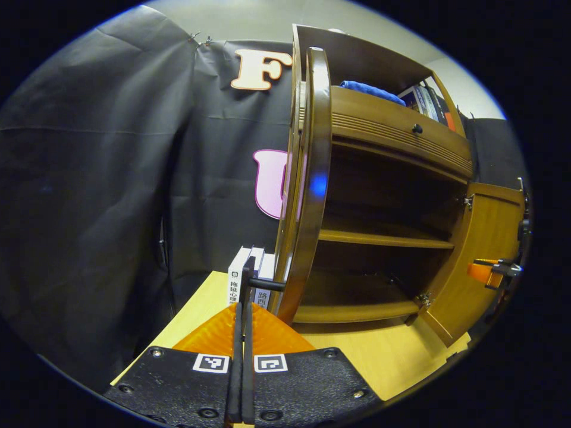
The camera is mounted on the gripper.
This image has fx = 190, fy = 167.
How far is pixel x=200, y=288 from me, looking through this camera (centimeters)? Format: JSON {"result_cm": 66}
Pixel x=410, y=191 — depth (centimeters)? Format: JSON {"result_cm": 69}
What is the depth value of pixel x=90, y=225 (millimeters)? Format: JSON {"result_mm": 251}
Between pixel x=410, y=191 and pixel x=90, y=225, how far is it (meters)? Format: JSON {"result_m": 1.07}
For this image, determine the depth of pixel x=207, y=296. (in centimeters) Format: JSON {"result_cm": 61}
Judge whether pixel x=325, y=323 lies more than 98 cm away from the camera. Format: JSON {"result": false}
